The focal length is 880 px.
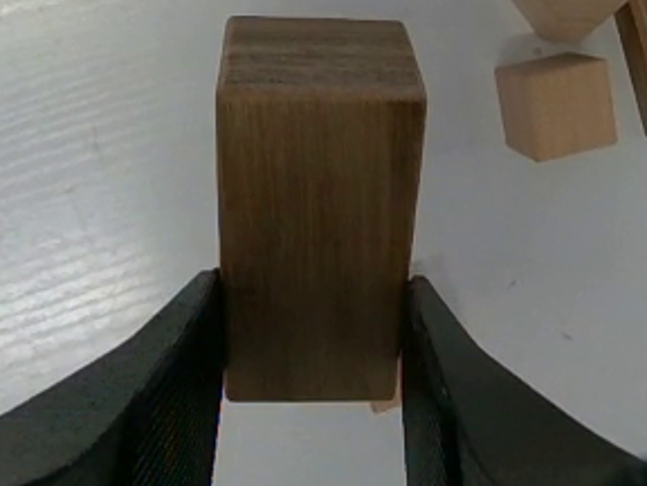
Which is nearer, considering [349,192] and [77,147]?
[349,192]

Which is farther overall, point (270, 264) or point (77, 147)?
point (77, 147)

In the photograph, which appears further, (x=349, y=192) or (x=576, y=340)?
(x=576, y=340)

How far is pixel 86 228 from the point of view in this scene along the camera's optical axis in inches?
12.16

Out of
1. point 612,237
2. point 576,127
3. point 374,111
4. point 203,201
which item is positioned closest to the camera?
point 374,111

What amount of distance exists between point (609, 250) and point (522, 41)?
0.09 m

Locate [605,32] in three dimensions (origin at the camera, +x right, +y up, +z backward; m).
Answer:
(0.103, 0.077, -0.314)

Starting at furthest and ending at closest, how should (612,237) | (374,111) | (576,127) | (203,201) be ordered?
1. (612,237)
2. (203,201)
3. (576,127)
4. (374,111)

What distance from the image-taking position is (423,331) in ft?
0.38

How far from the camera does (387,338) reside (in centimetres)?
14.5

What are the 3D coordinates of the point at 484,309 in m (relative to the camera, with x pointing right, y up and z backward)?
(0.062, -0.025, -0.339)

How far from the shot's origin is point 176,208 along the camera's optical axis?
31.1 centimetres

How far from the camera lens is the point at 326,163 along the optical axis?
12.7cm

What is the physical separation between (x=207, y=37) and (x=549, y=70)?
115 mm

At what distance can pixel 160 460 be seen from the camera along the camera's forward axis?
0.10 m

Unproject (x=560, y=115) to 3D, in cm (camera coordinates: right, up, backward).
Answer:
(7.9, 4.3, -29.0)

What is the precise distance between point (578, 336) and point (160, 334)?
264mm

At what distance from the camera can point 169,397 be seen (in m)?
0.10

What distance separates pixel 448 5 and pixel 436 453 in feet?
0.78

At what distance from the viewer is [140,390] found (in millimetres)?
94

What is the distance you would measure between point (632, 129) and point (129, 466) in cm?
28.4

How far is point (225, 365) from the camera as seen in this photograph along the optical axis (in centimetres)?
14.4

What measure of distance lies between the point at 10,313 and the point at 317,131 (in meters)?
0.22
